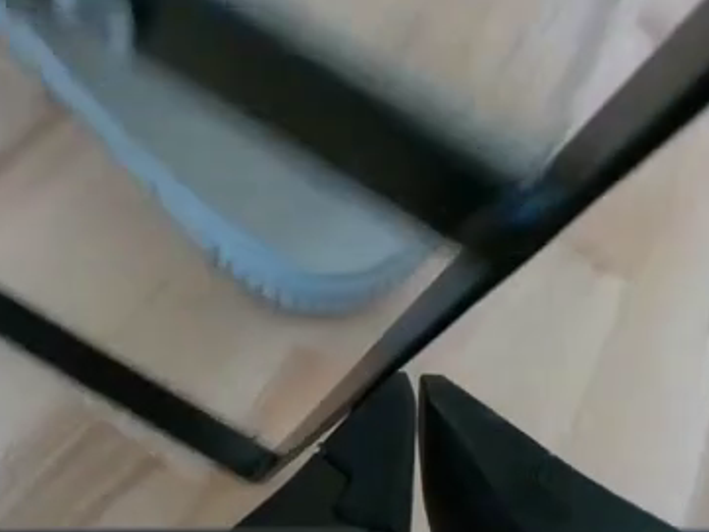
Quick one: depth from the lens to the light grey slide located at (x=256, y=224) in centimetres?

19.6 centimeters

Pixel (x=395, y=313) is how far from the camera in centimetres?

20.0 centimeters

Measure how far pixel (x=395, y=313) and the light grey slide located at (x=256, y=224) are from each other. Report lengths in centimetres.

5.1 centimeters

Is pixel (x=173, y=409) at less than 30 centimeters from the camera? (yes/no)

Yes

